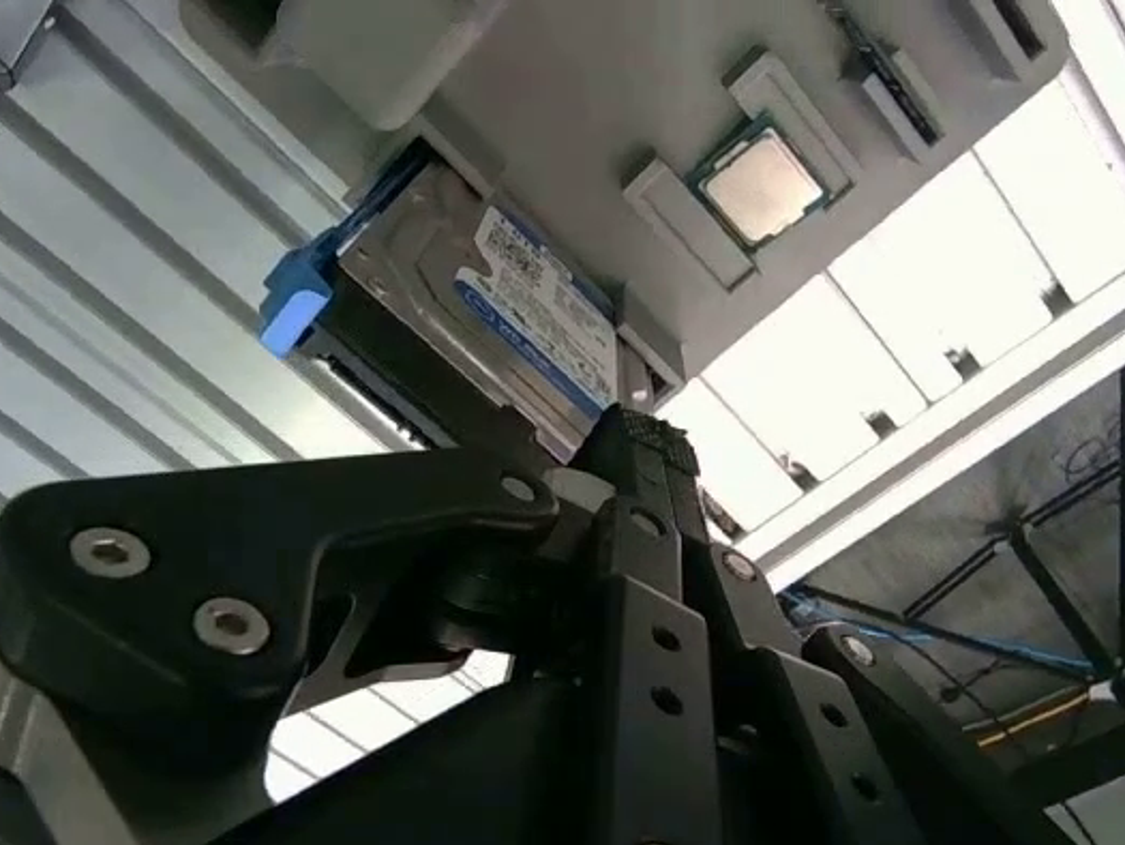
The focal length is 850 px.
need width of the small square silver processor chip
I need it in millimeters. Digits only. 30
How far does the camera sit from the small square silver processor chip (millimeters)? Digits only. 290
